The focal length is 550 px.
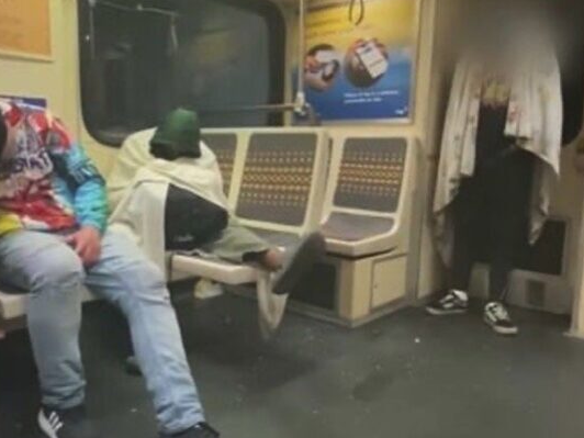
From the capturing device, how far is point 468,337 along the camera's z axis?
2.57m

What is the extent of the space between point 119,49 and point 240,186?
0.93 metres

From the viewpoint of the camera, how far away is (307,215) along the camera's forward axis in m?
2.40

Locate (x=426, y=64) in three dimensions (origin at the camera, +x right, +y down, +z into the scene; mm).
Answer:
(734, -850, 3055)

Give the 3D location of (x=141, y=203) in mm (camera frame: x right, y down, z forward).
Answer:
(-549, -56, 1948)

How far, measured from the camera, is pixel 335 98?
3426mm

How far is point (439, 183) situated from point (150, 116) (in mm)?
1603

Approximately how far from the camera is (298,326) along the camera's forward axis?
2624mm

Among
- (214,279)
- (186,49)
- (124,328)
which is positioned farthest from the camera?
(186,49)

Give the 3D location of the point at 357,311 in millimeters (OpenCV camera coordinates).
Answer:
(314, 448, 2670)

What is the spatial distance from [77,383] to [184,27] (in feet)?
7.10

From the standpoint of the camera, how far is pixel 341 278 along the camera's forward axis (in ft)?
8.69

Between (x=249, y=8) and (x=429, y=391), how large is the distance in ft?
8.32

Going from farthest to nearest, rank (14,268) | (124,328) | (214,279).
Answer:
1. (124,328)
2. (214,279)
3. (14,268)

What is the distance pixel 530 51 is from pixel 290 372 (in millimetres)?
2021

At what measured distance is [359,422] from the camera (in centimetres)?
172

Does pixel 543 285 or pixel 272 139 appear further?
pixel 543 285

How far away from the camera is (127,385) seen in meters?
1.91

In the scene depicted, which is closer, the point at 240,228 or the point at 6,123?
the point at 6,123

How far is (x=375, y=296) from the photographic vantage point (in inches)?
110

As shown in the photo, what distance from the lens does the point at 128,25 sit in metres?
2.76

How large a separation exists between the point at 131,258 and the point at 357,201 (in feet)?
5.61

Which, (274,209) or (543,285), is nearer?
(274,209)
